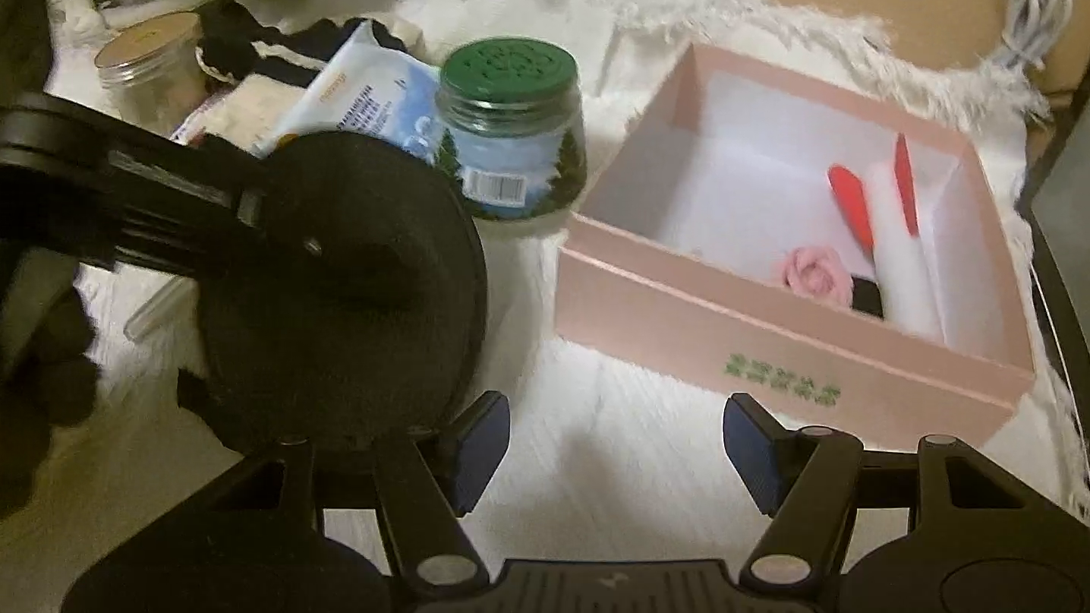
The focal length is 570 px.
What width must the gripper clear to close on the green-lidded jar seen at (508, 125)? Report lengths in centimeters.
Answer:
7.0 centimeters
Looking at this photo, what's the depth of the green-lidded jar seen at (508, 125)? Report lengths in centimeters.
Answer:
24.4 centimeters
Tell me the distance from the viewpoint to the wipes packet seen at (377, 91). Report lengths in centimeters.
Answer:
28.5 centimeters
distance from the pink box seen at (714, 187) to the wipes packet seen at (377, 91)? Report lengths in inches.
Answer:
8.1 inches
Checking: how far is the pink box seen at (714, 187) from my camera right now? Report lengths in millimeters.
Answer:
339 millimeters
